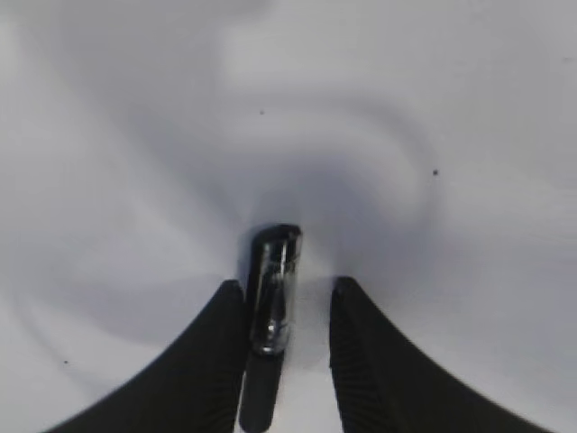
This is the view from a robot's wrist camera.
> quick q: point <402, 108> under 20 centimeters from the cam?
yes
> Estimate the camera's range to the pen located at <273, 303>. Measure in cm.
Looks like 11.1 centimeters.
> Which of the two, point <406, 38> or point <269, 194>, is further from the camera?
Point <269, 194> is the farther one.
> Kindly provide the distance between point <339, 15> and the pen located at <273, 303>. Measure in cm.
I'd say 6.9 centimeters.
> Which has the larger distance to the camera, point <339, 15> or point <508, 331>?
Point <508, 331>, it's more distant.
